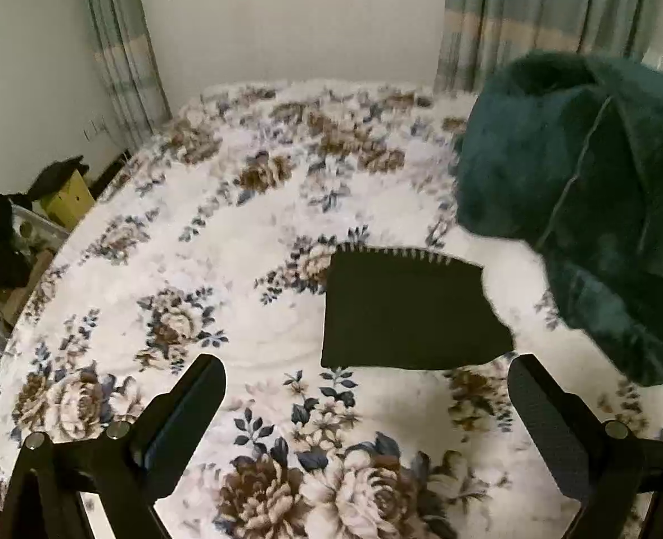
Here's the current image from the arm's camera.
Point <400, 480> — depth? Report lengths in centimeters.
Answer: 43.7 centimeters
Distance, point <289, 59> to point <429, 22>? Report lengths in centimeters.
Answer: 77.4 centimeters
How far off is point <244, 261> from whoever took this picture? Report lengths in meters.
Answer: 0.731 meters
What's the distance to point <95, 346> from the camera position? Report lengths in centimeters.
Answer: 60.6 centimeters
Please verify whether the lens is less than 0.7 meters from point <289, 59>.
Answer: No
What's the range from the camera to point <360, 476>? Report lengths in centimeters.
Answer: 44.8 centimeters
